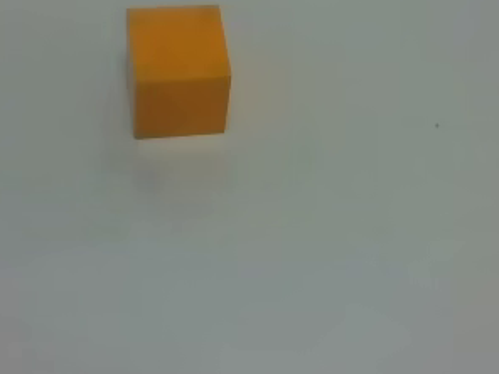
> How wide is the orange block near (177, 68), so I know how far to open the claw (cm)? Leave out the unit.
4.0
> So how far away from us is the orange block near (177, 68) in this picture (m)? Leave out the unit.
0.410
